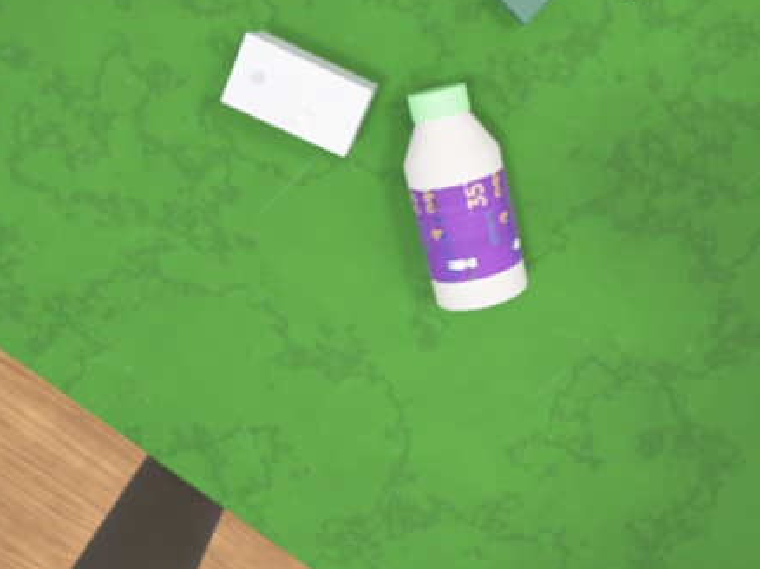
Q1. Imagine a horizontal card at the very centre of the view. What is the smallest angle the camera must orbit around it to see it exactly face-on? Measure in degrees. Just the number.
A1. 18

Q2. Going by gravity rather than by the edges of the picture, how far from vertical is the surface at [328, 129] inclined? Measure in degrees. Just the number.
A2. 90

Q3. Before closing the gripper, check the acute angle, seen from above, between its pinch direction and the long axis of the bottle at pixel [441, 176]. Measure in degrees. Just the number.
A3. 77

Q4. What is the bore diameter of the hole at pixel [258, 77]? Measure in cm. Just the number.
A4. 0.7

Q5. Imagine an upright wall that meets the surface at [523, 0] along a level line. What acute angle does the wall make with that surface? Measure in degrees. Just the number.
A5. 90

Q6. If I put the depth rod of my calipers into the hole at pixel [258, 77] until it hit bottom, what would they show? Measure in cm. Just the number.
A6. 0.4

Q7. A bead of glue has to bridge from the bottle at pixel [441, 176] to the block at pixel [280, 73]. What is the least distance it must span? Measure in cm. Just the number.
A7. 1.8

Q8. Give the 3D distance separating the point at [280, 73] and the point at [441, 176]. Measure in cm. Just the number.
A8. 9.3

